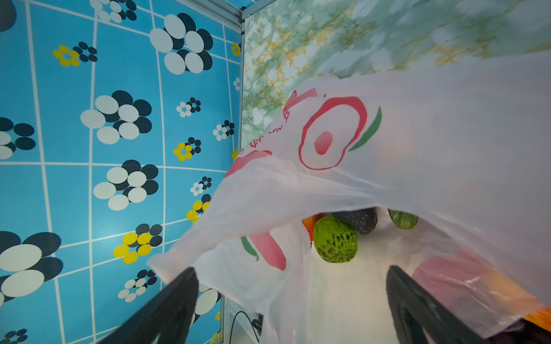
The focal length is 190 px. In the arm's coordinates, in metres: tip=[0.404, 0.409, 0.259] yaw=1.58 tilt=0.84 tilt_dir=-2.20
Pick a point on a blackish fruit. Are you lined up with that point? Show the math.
Blackish fruit: pixel (356, 220)
Spot straight below the gripper: (395, 211)
Error right in the image ≈ -0.048 m
Error up in the image ≈ -0.019 m
Image right, in the arm's axes = (cos(yaw), sin(yaw)) = (cos(1.58), sin(1.58)) = (-0.009, 1.000)
Image up, in the arm's axes = (-sin(yaw), cos(yaw)) = (-1.000, -0.009)
Move = error right * image right + error up * image up = -0.048 * (-0.009, 1.000) + (-0.019) * (-1.000, -0.009) = (0.019, -0.048) m
Goal = tip + move = (0.404, 0.409) + (0.019, -0.048) = (0.423, 0.361) m
Distance to move = sqrt(0.019^2 + (-0.048)^2) = 0.052 m
Lined up (within 0.02 m)? 0.052 >= 0.02, so no
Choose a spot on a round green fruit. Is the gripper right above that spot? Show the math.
Round green fruit: pixel (335, 242)
Spot straight below the gripper: (395, 211)
Error right in the image ≈ -0.070 m
Error up in the image ≈ -0.048 m
Image right, in the arm's axes = (cos(yaw), sin(yaw)) = (cos(1.58), sin(1.58)) = (-0.009, 1.000)
Image up, in the arm's axes = (-sin(yaw), cos(yaw)) = (-1.000, -0.009)
Move = error right * image right + error up * image up = -0.070 * (-0.009, 1.000) + (-0.048) * (-1.000, -0.009) = (0.049, -0.070) m
Goal = tip + move = (0.404, 0.409) + (0.049, -0.070) = (0.453, 0.339) m
Distance to move = sqrt(0.049^2 + (-0.070)^2) = 0.085 m
Lined up (within 0.02 m)? 0.085 >= 0.02, so no
